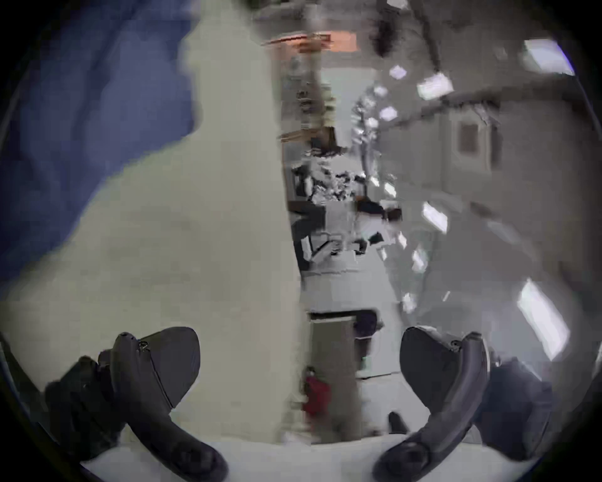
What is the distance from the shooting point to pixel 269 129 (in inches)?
29.11

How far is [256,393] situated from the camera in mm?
358

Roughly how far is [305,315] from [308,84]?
6804 mm

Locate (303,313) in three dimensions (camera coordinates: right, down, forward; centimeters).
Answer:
(1.6, 49.3, 115.3)

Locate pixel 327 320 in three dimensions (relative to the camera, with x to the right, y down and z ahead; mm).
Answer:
(227, 685, 1449)

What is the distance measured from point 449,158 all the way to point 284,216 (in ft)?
20.889

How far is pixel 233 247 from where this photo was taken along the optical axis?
15.81 inches

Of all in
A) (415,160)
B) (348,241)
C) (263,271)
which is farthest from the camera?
(415,160)

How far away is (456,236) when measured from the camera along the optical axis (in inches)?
173.17

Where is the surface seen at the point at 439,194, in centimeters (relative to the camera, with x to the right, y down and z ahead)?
(417.2, -141.7, 423.1)

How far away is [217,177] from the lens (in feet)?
1.131

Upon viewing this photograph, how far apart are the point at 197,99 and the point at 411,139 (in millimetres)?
8483

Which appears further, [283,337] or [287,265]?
[287,265]

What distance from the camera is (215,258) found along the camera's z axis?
328 mm

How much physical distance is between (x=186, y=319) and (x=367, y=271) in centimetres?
369.1

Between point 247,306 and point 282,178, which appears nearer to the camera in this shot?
point 247,306

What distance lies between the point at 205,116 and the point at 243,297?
0.431 m

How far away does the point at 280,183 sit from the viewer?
3.016 feet

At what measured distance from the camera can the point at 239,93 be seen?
412 mm

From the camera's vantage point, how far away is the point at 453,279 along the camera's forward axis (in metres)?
4.518

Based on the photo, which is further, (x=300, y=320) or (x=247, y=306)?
(x=300, y=320)

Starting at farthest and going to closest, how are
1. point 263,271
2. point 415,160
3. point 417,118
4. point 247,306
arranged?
1. point 415,160
2. point 417,118
3. point 263,271
4. point 247,306

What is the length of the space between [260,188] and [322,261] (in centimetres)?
361.6
